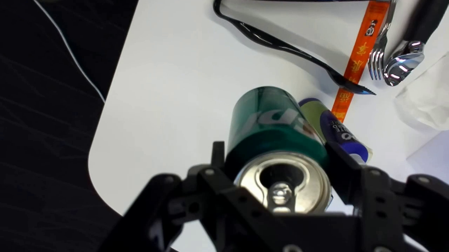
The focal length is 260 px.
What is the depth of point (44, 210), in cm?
136.0
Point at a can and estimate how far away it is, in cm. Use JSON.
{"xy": [276, 163], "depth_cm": 13.9}
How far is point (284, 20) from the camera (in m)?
0.37
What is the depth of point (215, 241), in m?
0.11
